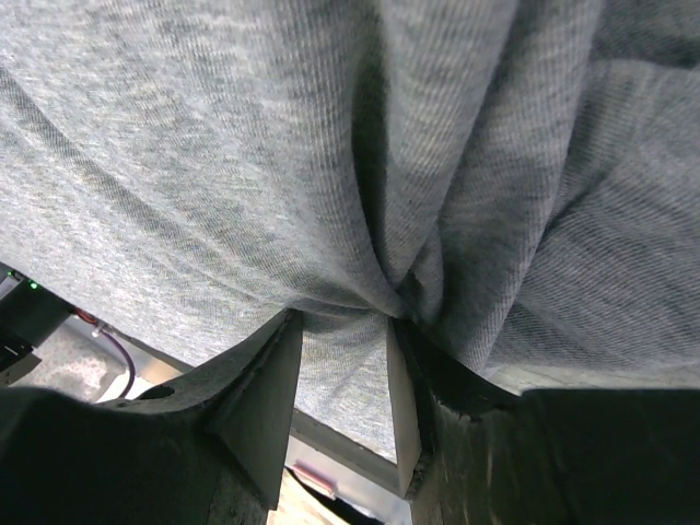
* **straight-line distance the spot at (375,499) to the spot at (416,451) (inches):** 23.7
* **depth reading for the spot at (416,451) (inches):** 3.0
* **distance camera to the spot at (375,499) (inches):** 23.5
